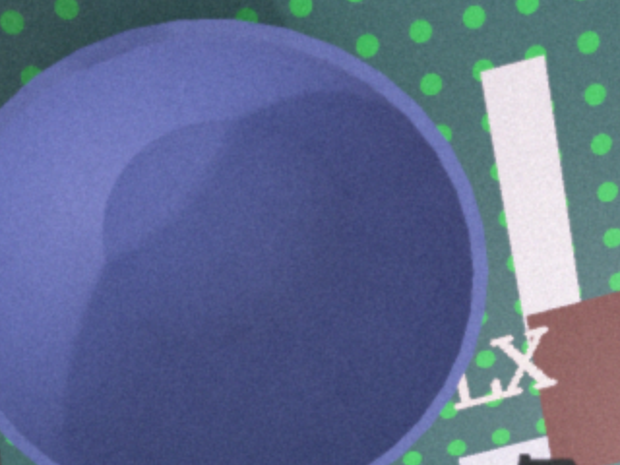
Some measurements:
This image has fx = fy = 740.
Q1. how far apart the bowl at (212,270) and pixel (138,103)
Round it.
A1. approx 5cm

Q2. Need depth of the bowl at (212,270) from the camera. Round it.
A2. I'd say 19cm.

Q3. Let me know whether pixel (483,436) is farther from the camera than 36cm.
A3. nope

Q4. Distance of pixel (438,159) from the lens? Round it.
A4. It's roughly 15cm from the lens.

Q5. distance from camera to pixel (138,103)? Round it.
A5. Depth: 16cm.

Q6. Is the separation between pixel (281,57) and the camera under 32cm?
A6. yep

